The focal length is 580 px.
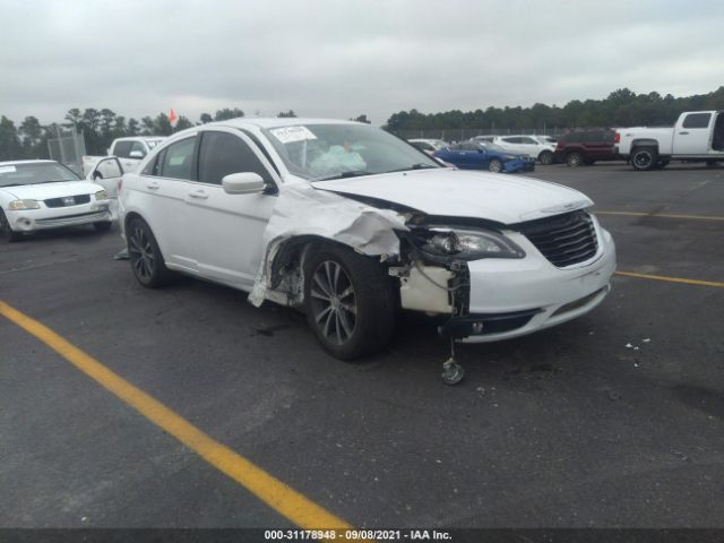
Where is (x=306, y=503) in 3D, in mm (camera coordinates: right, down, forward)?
(-251, 1043, 2605)

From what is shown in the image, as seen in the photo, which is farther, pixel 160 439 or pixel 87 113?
pixel 87 113

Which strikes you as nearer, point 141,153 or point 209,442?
point 209,442

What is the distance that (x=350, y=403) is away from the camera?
3.48 metres

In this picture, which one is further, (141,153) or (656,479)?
(141,153)

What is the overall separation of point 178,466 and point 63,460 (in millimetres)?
642

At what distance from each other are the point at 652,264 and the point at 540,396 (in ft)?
12.4

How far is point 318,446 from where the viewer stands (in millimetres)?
3057

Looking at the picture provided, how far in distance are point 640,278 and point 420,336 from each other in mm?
2766

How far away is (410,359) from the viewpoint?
4.04m

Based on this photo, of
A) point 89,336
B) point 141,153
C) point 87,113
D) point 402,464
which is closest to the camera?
point 402,464

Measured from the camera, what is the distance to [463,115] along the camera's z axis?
65250 millimetres

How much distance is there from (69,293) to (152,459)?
158 inches

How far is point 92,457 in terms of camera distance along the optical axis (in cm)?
306

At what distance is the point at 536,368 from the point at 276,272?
1.94m

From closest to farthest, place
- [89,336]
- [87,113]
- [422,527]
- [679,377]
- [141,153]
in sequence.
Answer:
[422,527]
[679,377]
[89,336]
[141,153]
[87,113]

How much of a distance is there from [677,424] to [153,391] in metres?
3.11

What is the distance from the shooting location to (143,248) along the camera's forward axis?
621 centimetres

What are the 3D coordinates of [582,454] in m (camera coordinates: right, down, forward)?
(1.08, 0.90, 2.86)

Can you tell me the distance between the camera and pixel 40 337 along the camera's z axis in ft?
16.2

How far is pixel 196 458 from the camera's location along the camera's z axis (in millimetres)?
3002

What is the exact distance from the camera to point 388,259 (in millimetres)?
3596

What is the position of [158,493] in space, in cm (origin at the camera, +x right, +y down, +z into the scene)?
(-95, 104, 272)
